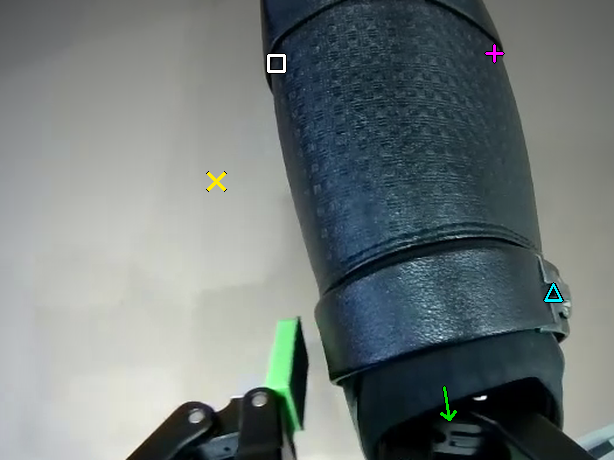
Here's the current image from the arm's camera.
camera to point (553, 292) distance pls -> 0.102 m
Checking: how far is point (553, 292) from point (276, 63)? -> 0.107 m
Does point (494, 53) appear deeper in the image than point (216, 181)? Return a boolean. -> False
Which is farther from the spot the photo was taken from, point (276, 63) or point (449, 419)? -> Point (276, 63)
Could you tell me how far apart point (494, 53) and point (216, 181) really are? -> 0.118 m
